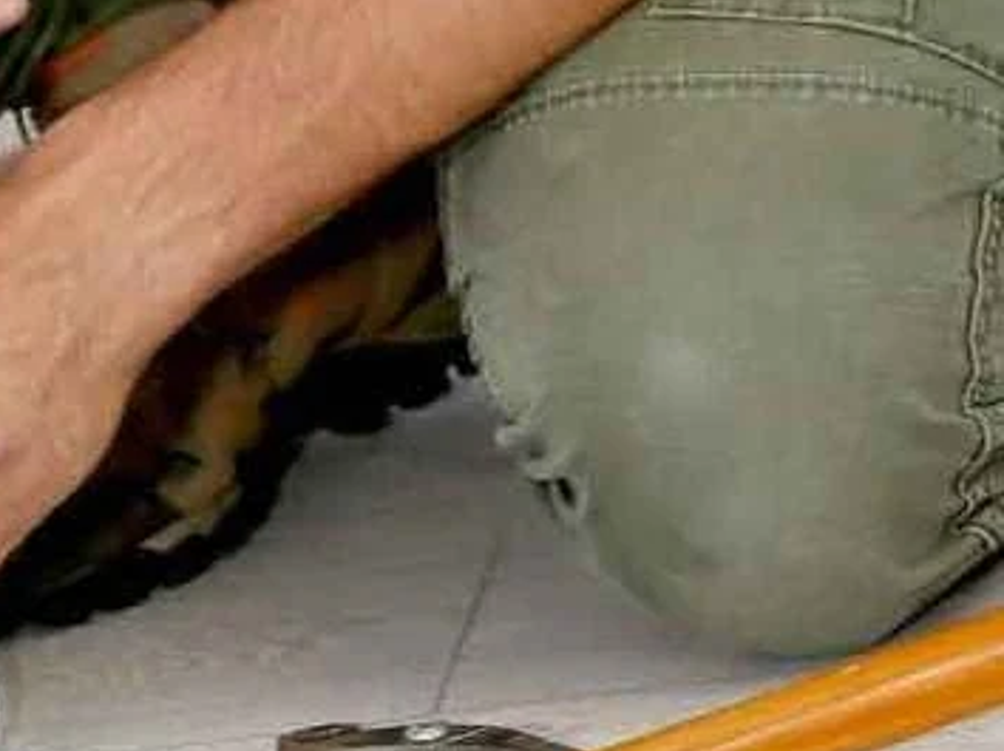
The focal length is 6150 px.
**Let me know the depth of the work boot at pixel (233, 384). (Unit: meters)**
approximately 1.63 m

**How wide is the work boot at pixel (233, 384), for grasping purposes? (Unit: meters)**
approximately 0.12 m

